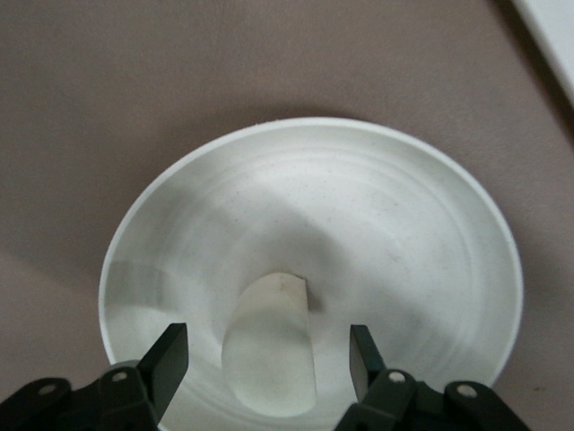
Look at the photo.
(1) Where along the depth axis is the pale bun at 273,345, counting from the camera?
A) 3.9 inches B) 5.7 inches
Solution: B
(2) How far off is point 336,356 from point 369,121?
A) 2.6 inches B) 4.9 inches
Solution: B
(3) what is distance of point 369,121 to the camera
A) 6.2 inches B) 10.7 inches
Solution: A
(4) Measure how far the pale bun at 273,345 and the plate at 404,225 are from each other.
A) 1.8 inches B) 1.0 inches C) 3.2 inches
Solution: C
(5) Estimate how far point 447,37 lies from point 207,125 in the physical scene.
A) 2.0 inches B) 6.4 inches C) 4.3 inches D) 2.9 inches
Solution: C
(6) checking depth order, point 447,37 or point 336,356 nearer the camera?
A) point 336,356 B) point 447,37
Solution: B
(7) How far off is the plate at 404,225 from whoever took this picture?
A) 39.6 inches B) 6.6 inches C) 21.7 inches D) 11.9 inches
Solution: B
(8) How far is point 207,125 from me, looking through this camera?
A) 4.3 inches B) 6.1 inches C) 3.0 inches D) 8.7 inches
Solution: B
